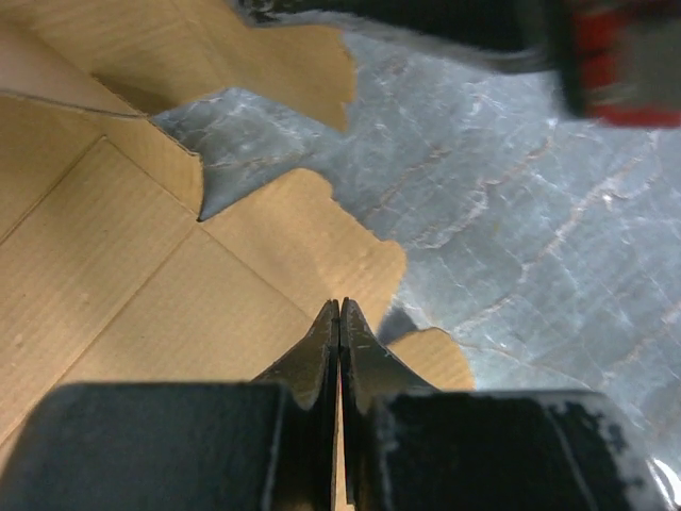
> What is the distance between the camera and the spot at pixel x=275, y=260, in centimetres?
17.4 centimetres
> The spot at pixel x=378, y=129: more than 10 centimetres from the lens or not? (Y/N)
Y
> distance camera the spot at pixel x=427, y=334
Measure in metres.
0.183 metres
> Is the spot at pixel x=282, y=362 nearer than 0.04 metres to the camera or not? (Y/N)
N
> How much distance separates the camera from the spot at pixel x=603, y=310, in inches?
7.8 inches
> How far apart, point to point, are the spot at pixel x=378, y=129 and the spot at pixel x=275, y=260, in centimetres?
7.2 centimetres
